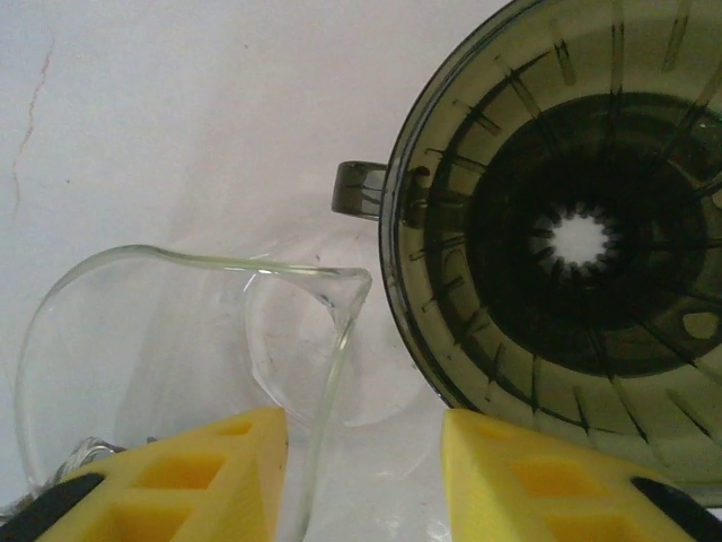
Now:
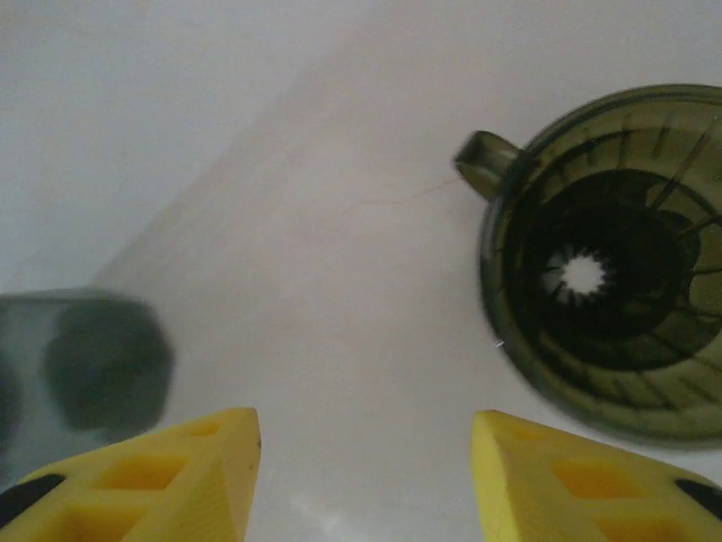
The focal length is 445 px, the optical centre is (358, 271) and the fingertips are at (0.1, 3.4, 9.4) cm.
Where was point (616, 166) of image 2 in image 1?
[530, 115]
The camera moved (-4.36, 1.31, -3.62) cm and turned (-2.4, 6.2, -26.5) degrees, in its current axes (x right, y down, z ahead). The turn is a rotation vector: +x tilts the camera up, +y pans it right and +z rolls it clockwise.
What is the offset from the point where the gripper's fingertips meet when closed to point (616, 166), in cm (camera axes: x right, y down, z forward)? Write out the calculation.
In image 1: (530, 115)
Lens distortion: small
With the camera's turn undone = (530, 115) rotated by (2.4, -6.2, 26.5) degrees = (533, 182)
Parallax in x = 533 - 616 = -83 px
Pixels from centre = 533 - 358 = 175 px
Depth = (focal length * move right - pixels from centre * move ahead) / parallax = (445 * (-4.36) - 175 * (-3.62)) / (-83) = (-1940.2 - (-633.5)) / (-83) = -1306.7 / (-83) = 15.7 cm
Right of the camera ~ 9.2 cm
Down from the camera ~ -3.8 cm
Offset = (right, down, depth) - fingertips = (9.2, -3.8, 15.7) - (0.1, 3.4, 9.4) = (9.1, -7.2, 6.3) cm
If I closed now, would that point be between the fingertips? no
